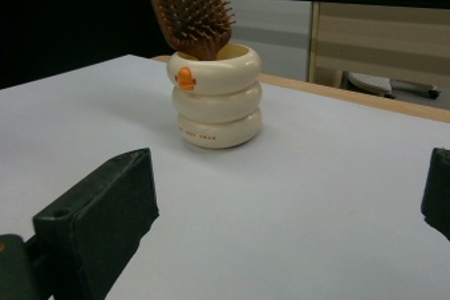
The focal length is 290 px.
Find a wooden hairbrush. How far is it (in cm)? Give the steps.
Pixel: (189, 3)
Endpoints: (158, 21), (231, 21)
Size in pixels = 231 - 158 = 73 px
Actual size ~ 7.9 cm
Depth = focal length * actual size / size in pixels = 290 * 7.9 / 73 = 31.4 cm
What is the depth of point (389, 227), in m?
0.229
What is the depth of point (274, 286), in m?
0.189
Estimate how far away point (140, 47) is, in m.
1.253
